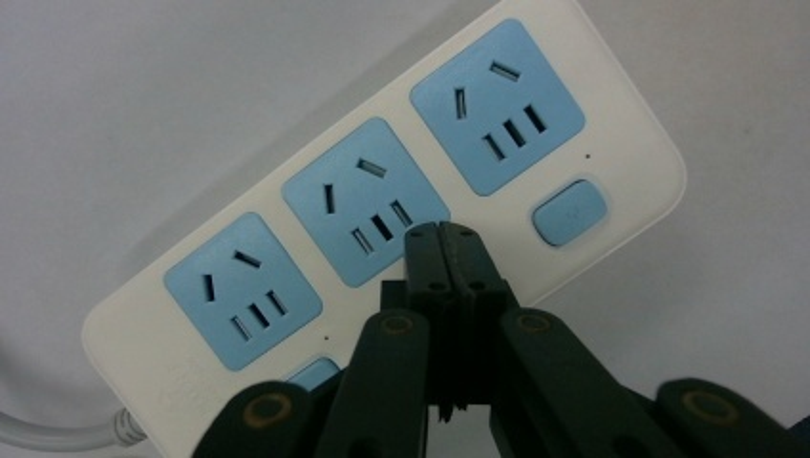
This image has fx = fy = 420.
- Is the blue switch at (x=572, y=212) less or more of a hazard to an arm working on the left side of the view than to one on the right?
[A] more [B] less
- [B]
- Because of the blue switch at (x=572, y=212), which side of the frame is the risky lane, right or left?
[A] right [B] left
- [A]
